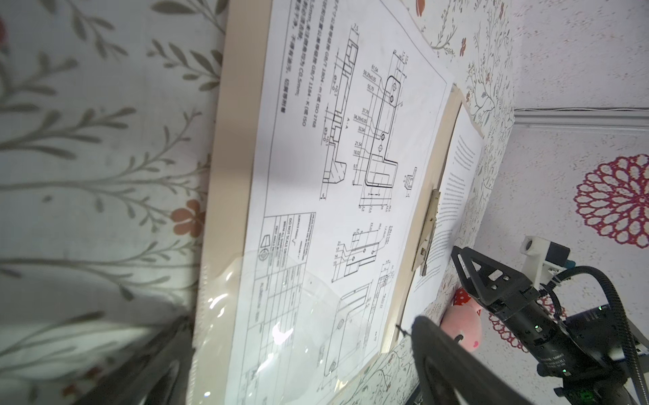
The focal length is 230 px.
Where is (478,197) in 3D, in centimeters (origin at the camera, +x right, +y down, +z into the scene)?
(40.6, -0.7, 53.1)

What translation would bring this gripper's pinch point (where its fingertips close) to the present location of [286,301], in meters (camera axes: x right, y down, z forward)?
(-0.010, 0.005, 0.039)

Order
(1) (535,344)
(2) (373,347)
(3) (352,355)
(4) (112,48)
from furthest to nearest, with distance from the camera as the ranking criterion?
1. (1) (535,344)
2. (2) (373,347)
3. (3) (352,355)
4. (4) (112,48)

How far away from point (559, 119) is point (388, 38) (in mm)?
813

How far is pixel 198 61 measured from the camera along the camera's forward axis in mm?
74

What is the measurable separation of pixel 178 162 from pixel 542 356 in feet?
1.74

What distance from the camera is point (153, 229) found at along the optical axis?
76 mm

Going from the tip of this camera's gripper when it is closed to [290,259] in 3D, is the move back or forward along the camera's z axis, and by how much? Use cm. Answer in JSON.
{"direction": "forward", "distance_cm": 3.2}

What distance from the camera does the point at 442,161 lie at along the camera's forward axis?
0.27 m

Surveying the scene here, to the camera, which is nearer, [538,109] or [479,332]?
[479,332]

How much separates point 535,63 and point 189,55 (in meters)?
0.72

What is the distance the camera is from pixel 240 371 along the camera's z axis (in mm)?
121

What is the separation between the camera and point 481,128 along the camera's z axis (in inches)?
15.18

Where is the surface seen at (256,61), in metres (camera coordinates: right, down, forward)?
(-0.019, -0.050, 0.086)

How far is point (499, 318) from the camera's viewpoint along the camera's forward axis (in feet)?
1.12

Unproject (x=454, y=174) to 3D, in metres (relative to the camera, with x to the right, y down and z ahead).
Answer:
(0.217, -0.035, 0.328)

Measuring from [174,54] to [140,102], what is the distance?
17mm

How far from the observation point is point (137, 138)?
6.8 cm

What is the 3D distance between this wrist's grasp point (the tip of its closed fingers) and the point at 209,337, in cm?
4.3

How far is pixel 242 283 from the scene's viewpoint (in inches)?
4.23

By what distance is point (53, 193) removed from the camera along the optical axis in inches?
2.30

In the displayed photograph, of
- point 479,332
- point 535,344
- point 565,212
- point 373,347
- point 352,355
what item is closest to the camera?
point 352,355

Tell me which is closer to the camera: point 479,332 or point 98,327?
point 98,327

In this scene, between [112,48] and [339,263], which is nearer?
[112,48]

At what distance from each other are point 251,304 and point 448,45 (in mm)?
254

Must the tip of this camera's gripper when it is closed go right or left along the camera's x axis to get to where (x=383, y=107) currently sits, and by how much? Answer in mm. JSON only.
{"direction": "right", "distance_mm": 53}

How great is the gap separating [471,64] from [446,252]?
296 millimetres
